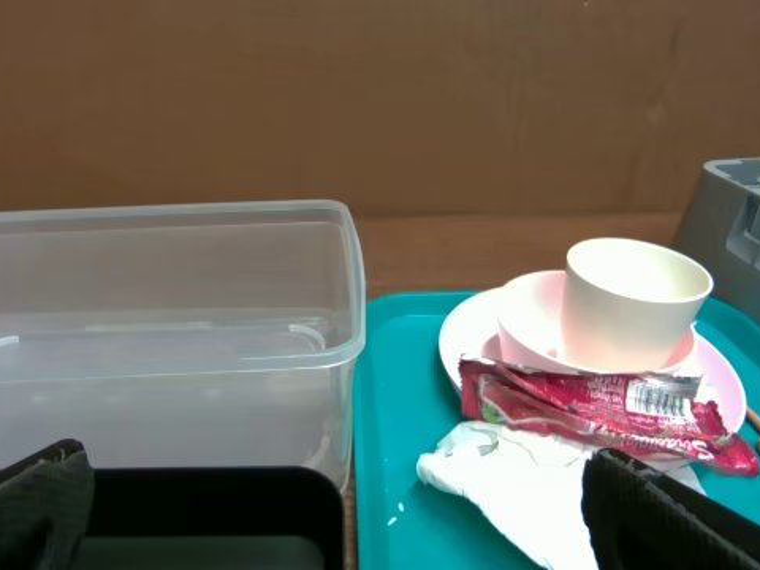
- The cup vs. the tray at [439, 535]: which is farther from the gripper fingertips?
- The cup
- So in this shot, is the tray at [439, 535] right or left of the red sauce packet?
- Left
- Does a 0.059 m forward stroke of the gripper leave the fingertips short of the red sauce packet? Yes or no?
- Yes
